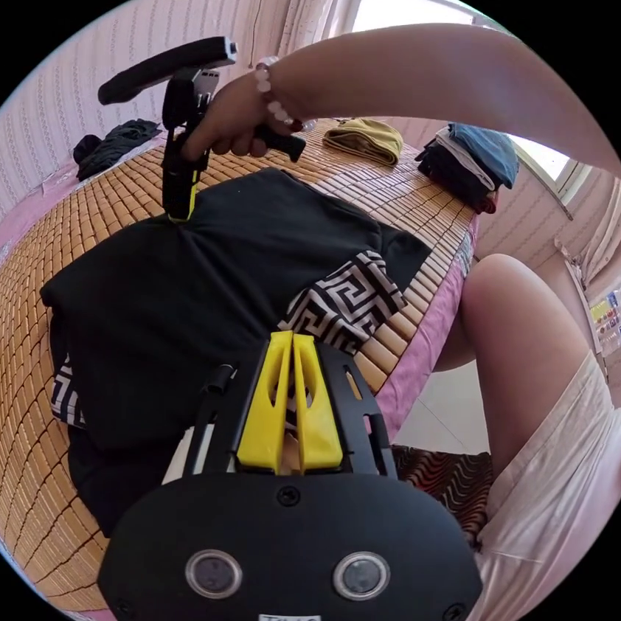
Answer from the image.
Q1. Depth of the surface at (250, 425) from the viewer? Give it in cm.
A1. approx. 6.5 cm

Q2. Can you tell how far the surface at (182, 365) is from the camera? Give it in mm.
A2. approx. 146 mm

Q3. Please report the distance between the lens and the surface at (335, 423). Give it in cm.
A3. approx. 6.9 cm

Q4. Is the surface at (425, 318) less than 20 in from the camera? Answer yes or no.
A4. yes

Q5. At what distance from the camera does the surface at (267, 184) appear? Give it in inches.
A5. approx. 11.8 in

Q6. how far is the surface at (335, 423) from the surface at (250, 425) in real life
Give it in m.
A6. approx. 0.032 m

